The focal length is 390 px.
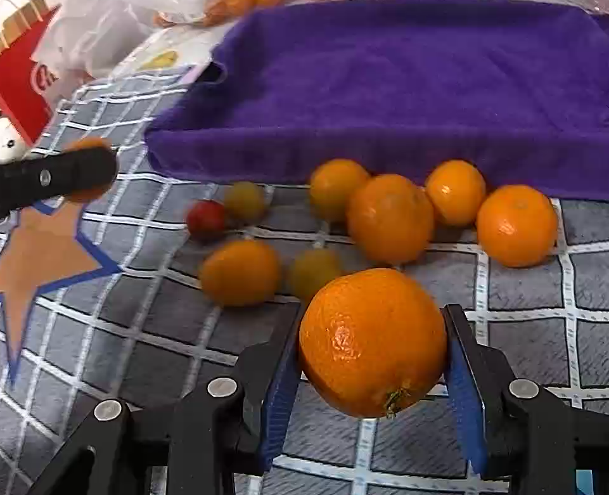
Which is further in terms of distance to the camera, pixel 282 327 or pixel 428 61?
pixel 428 61

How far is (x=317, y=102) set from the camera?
274 millimetres

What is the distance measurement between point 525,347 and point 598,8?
353 millimetres

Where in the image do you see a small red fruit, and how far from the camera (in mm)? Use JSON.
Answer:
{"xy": [206, 218], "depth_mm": 216}

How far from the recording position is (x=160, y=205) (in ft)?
0.841

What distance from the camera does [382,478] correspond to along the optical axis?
0.130 metres

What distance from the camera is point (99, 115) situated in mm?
375

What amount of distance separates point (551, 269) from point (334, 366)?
0.422ft

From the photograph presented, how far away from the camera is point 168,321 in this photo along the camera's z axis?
19.6 centimetres

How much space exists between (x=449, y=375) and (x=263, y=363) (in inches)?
1.90

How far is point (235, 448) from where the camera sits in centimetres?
7.0

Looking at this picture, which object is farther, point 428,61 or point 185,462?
point 428,61

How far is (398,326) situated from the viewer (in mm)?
92

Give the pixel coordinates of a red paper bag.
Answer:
[20, 80]

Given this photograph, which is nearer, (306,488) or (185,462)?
(185,462)

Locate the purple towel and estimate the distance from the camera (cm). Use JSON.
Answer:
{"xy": [416, 80], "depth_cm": 26.4}

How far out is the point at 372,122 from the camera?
0.247 metres

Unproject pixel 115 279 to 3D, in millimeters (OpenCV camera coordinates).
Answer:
(-120, 21, 225)

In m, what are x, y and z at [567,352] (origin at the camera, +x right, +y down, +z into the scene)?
(0.109, 0.048, 0.135)

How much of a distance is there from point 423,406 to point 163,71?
1.364 ft
